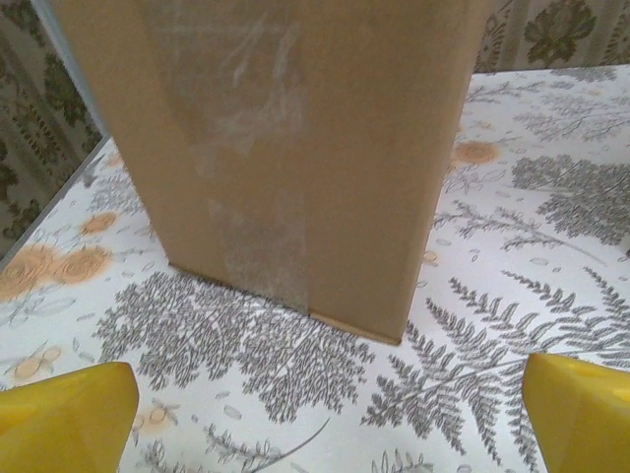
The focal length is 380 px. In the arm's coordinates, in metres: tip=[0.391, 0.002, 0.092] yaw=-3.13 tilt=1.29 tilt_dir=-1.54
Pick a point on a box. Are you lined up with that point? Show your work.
Box: pixel (283, 128)
Spot straight below the gripper: below the image
Error right in the image ≈ -0.010 m
Error up in the image ≈ 0.064 m
Image right, in the arm's axes = (cos(yaw), sin(yaw)) = (cos(-3.13), sin(-3.13)) = (-1.000, -0.012)
Image up, in the arm's axes = (-sin(yaw), cos(yaw)) = (0.012, -1.000)
Move = error right · image right + error up · image up = -0.010 · (-1.000, -0.012) + 0.064 · (0.012, -1.000) = (0.011, -0.064) m
Target = tip + move = (0.391, 0.002) + (0.011, -0.064) = (0.402, -0.062) m
Length of the move = √(0.011² + (-0.064)²) = 0.065 m
Lined up (within 0.02 m)? 0.065 ≥ 0.02, so no
